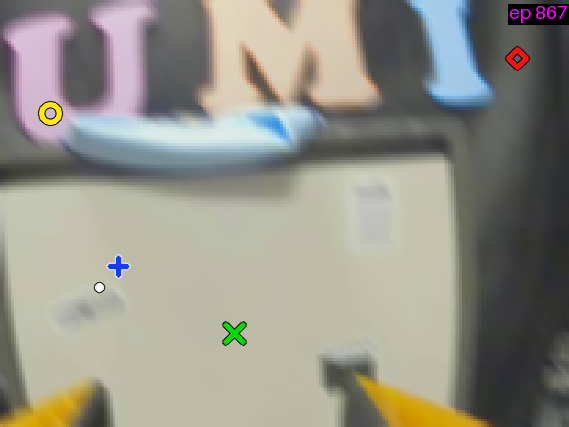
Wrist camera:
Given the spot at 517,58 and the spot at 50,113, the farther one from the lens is the spot at 517,58.
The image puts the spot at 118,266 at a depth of 11 in.
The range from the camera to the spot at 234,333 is 11 in.
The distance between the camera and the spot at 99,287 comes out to 11 in.
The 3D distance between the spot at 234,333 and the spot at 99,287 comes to 4 in.
